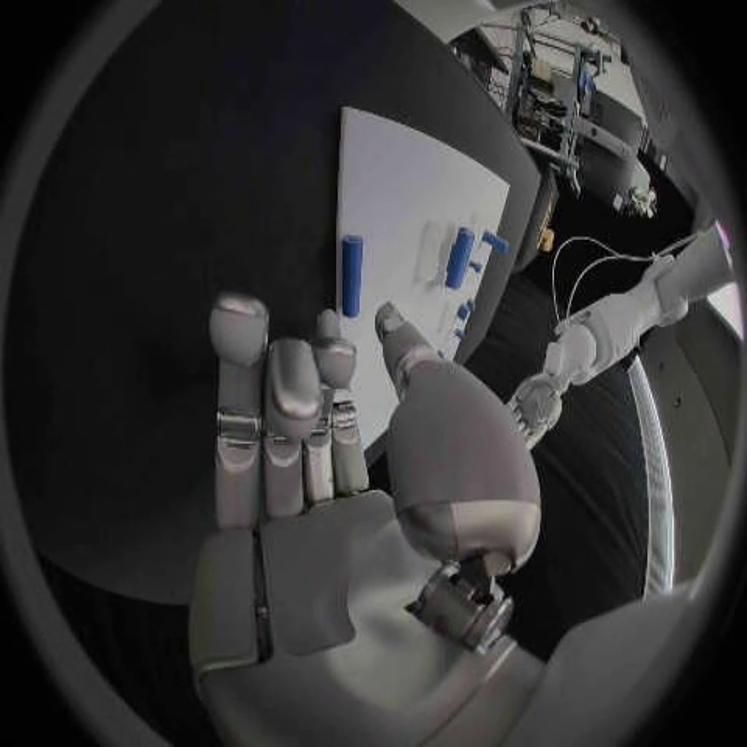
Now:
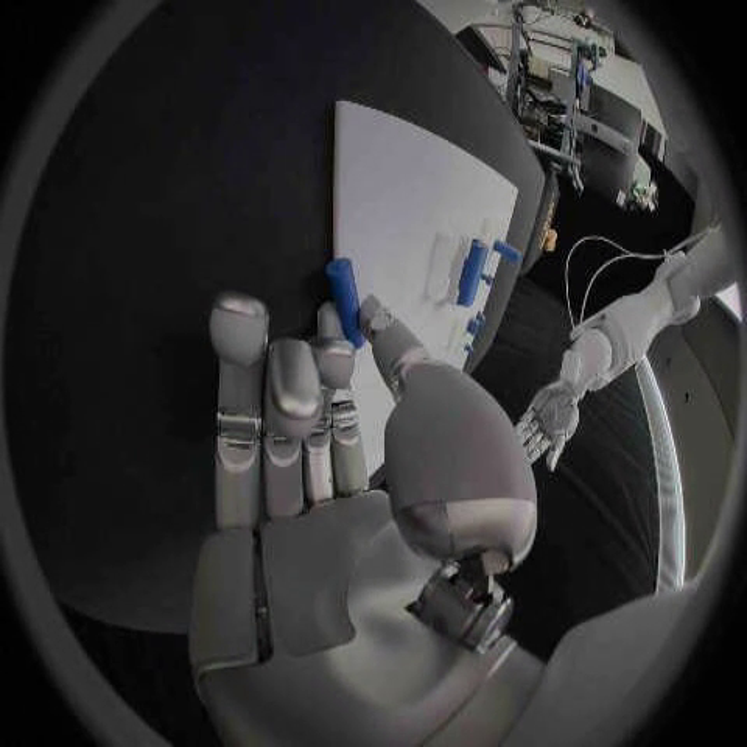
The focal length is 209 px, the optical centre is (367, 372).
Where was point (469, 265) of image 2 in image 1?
[456, 250]
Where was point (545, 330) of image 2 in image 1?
[537, 326]
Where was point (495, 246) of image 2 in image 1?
[485, 237]
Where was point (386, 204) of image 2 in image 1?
[385, 194]
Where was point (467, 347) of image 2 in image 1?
[459, 334]
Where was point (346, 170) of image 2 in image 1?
[353, 164]
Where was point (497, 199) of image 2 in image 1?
[488, 194]
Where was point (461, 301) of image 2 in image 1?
[449, 282]
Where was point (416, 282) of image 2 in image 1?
[409, 264]
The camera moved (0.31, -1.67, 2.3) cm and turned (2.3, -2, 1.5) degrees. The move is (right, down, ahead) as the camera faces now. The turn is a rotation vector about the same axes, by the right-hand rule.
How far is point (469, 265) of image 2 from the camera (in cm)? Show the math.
In image 1: (456, 250)
Lens distortion: too large to triangulate
Estimated depth ≈ 19.3 cm
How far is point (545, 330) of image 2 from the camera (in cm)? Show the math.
In image 1: (537, 326)
Lens distortion: too large to triangulate
Estimated depth ≈ 157.0 cm
